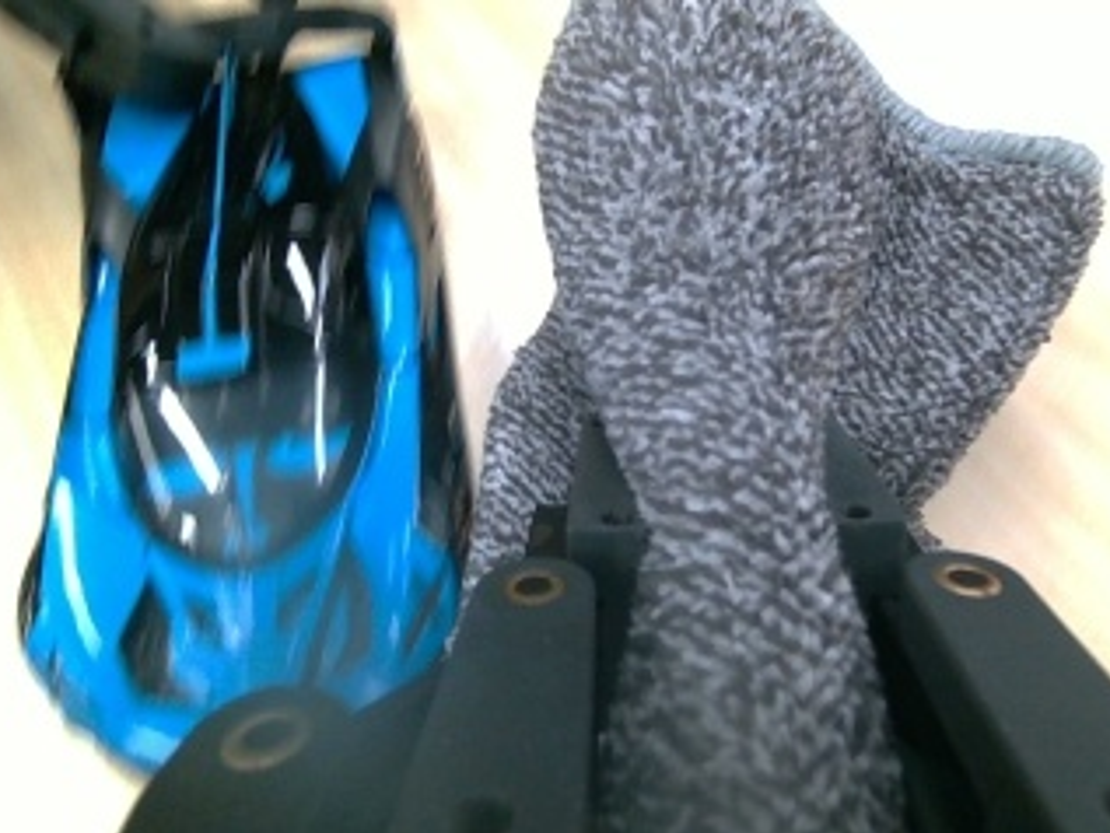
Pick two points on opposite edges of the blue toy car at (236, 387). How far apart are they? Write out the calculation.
Actual span ≈ 6.3 cm
Opposite edges: (73, 378), (454, 400)
Span in pixels = √((454 - 73)² + (400 - 378)²) = 382 px
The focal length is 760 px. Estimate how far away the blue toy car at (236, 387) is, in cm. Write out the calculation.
Distance from the camera = focal length · actual span / span in pixels = 760 · 6.3 / 382 = 12.5 cm
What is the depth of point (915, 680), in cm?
6.5
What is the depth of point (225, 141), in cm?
14.2
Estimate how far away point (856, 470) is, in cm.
8.3
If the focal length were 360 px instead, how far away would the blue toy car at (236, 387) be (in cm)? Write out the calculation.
Distance from the camera = focal length · actual span / span in pixels = 360 · 6.3 / 382 = 5.9 cm
